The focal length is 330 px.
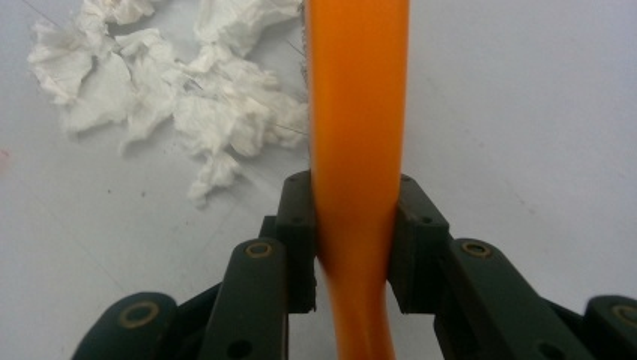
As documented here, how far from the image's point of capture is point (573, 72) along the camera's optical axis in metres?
0.146

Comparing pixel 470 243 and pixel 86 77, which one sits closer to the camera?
pixel 470 243

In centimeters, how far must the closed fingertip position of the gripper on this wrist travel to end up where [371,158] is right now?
3.6

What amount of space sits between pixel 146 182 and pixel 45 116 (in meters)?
0.095

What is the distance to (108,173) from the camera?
188 mm

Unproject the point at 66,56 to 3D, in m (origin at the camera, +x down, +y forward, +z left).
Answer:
(-0.080, 0.209, 0.162)

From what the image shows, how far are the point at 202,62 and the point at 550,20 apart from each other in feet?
0.597

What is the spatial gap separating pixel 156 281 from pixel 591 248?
0.199 m

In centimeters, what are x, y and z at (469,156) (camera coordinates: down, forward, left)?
(-1.0, 14.9, -6.9)

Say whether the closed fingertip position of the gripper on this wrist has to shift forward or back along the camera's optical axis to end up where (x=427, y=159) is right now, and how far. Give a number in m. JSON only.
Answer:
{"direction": "forward", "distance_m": 0.040}

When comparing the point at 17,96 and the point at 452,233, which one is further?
the point at 17,96

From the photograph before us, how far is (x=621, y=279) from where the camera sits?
0.417ft

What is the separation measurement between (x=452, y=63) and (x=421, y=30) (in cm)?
2.4

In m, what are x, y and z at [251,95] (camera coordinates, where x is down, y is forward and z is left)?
(-0.046, 0.179, 0.036)

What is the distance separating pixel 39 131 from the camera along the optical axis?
208mm

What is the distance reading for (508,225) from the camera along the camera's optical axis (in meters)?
0.140

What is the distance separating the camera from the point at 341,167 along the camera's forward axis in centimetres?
8.0

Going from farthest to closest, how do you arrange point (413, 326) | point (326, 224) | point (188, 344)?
point (413, 326)
point (326, 224)
point (188, 344)

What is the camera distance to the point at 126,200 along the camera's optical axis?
7.17 inches

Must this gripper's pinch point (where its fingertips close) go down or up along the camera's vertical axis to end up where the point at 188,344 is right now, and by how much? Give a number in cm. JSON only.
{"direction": "down", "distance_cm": 2.5}

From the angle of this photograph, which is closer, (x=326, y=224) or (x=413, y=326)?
(x=326, y=224)

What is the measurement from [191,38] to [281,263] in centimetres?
17.9

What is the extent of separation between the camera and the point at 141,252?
174mm

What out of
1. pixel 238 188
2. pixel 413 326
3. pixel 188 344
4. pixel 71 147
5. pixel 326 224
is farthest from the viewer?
pixel 71 147

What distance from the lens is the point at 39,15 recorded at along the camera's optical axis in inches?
9.13

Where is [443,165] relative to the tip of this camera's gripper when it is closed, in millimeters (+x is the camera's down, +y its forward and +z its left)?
(-13, 38, -49)

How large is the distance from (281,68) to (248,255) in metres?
0.133
